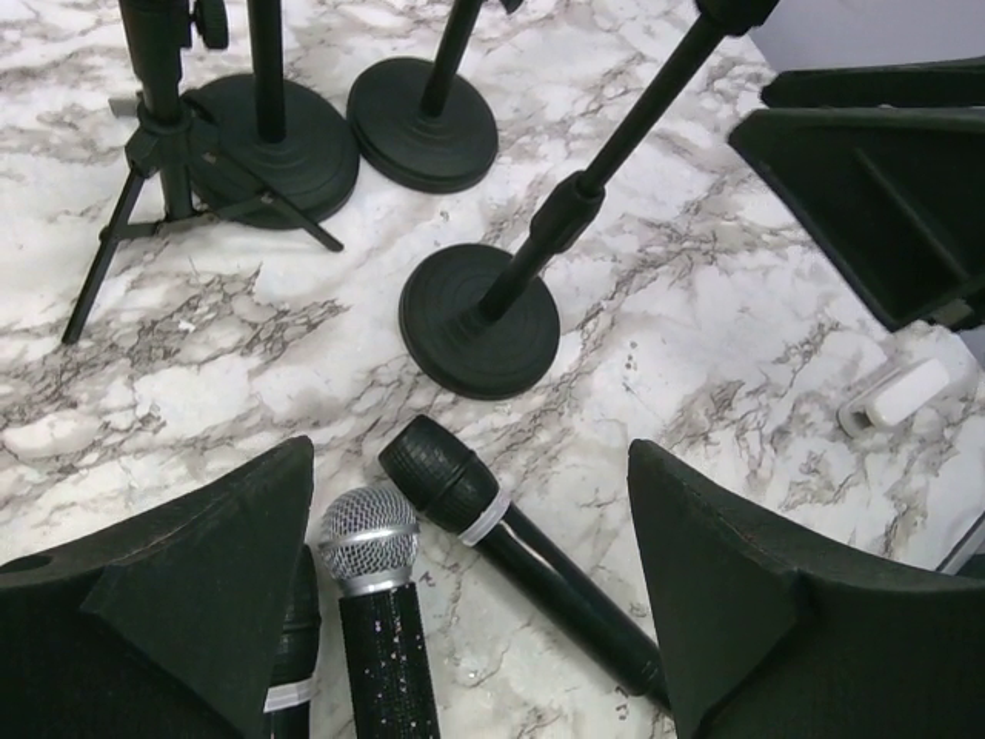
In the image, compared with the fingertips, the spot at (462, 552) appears lower.
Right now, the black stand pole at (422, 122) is 343 mm from the gripper tips.
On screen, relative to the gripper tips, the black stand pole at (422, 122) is higher.
